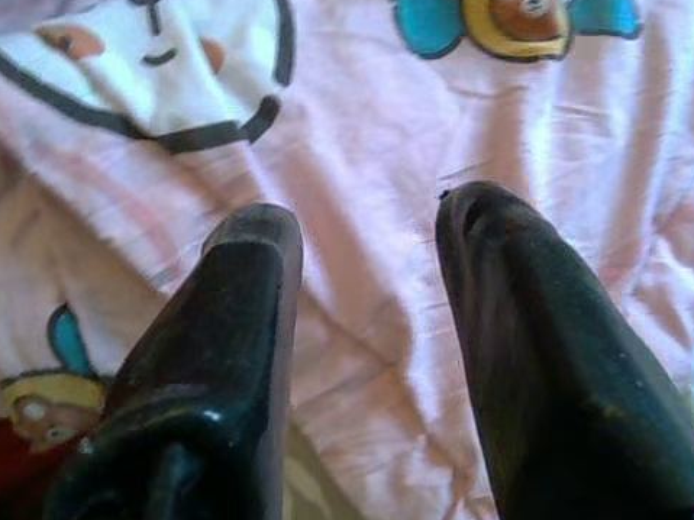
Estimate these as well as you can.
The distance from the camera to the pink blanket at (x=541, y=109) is 29.7 cm.
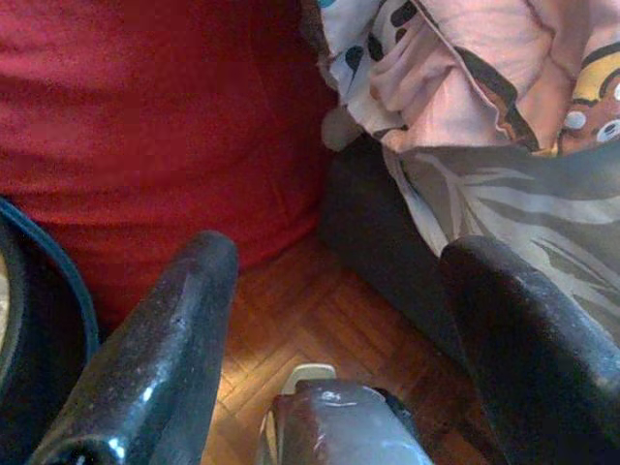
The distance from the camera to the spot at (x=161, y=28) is 28.0 cm.
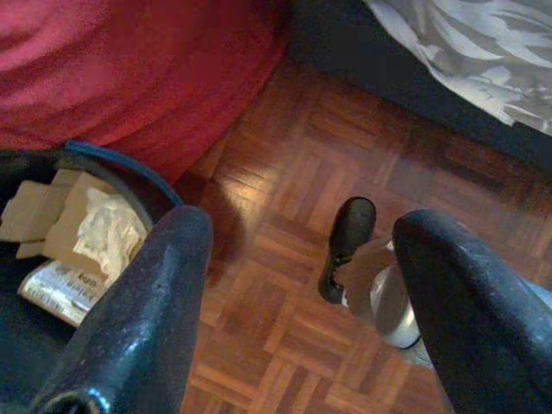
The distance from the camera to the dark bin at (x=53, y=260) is 52.9 cm.
